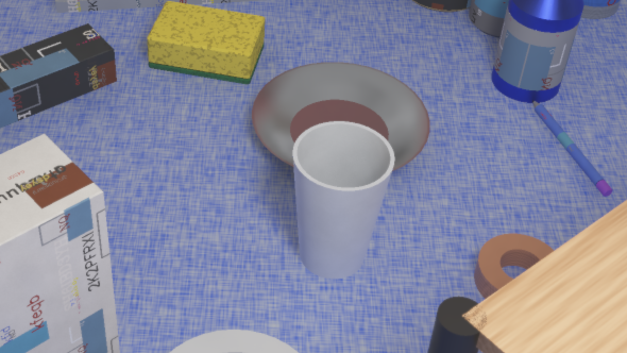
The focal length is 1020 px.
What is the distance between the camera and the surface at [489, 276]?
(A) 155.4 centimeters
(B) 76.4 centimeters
B
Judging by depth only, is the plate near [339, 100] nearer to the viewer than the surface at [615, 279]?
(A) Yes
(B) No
B
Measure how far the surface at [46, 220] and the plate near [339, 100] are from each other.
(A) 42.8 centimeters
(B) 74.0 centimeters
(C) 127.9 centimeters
A
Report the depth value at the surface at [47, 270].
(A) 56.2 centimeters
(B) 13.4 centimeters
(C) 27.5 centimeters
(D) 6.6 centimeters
A
